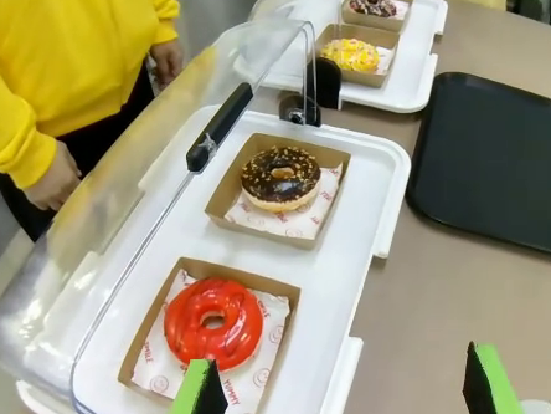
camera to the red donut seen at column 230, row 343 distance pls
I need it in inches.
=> around 15.2 inches
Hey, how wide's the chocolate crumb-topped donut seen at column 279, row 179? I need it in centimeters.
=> around 9.0 centimeters
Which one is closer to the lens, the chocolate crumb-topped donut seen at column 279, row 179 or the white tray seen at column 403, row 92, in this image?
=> the chocolate crumb-topped donut
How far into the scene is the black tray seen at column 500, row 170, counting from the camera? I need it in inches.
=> around 22.8 inches
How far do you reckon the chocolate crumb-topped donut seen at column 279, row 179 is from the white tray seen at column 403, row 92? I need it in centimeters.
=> around 28.5 centimeters
